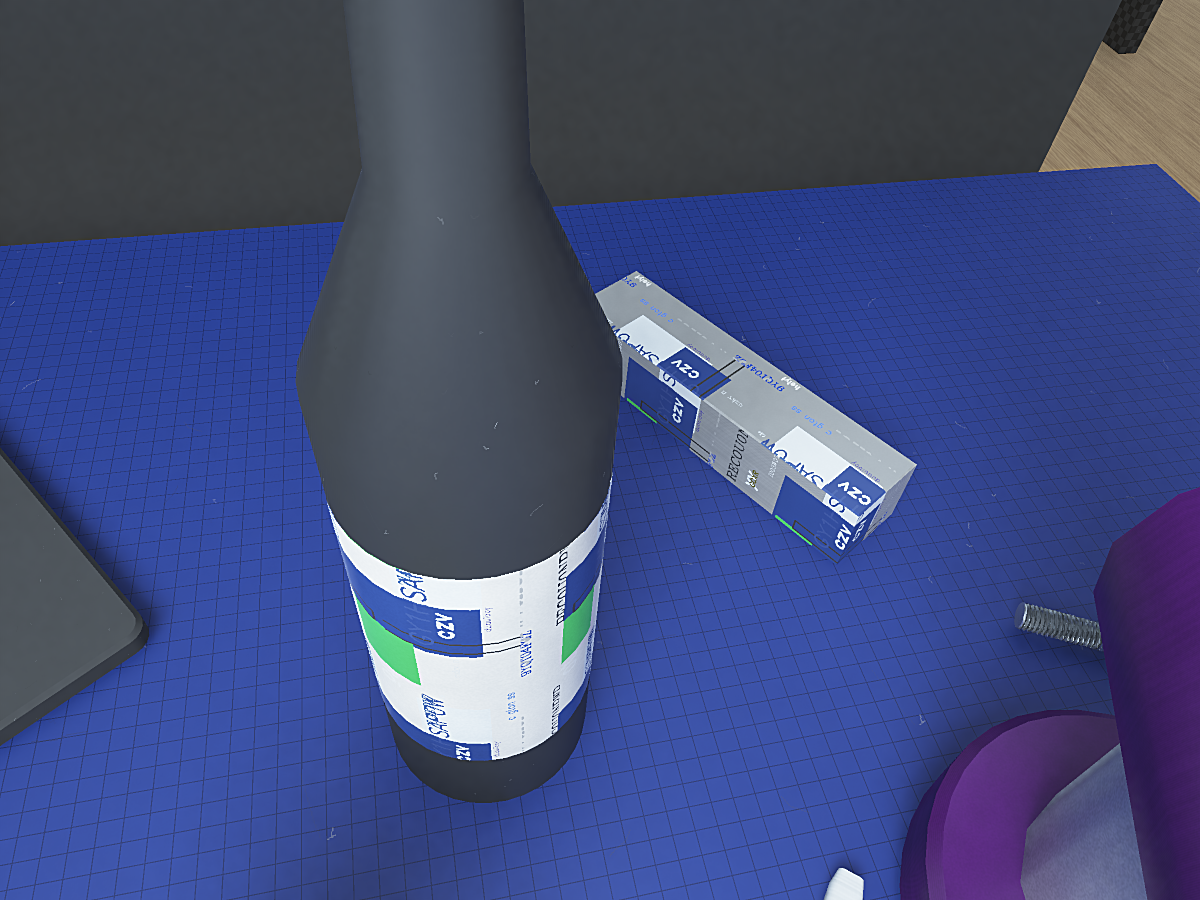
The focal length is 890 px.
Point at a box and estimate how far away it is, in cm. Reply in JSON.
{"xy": [753, 420], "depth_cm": 40.7}
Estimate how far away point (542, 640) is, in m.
0.246
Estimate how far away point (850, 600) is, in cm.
39.1
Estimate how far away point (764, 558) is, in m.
0.403
